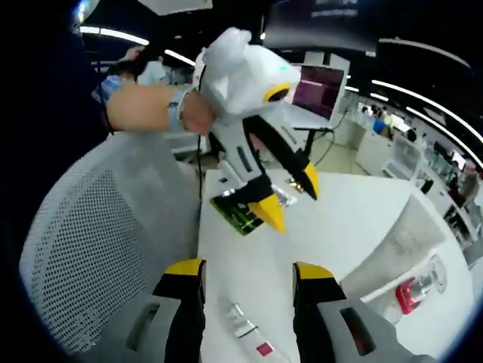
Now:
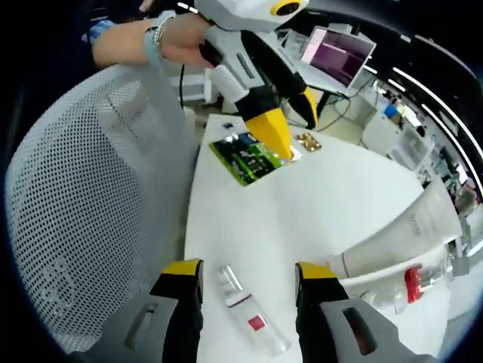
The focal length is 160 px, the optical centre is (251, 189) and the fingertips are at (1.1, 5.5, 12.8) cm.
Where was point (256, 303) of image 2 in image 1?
[262, 333]
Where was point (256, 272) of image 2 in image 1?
[261, 307]
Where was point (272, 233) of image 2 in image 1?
[272, 272]
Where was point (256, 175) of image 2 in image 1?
[254, 224]
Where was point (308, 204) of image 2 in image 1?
[304, 242]
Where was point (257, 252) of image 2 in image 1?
[261, 291]
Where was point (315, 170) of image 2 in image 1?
[309, 209]
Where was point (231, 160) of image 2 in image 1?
[230, 213]
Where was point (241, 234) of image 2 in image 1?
[244, 277]
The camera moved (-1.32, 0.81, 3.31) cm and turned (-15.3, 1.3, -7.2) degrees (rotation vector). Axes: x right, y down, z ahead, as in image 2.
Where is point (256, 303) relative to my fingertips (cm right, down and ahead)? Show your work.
Same point in image 1: (262, 333)
Lens distortion: too large to triangulate
Estimated depth ≈ 12.9 cm
Right of the camera ≈ 0.5 cm
Down from the camera ≈ 11.3 cm
Offset = (right, down, depth) - fingertips = (0.5, 11.3, 12.9) - (1.1, 5.5, 12.8) = (-0.6, 5.8, 0.1) cm
Between the fingers? no
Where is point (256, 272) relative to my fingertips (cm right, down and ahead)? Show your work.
Same point in image 1: (261, 307)
Lens distortion: too large to triangulate
Estimated depth ≈ 17.3 cm
Right of the camera ≈ 0.6 cm
Down from the camera ≈ 10.0 cm
Offset = (right, down, depth) - fingertips = (0.6, 10.0, 17.3) - (1.1, 5.5, 12.8) = (-0.5, 4.5, 4.5) cm
Between the fingers? no
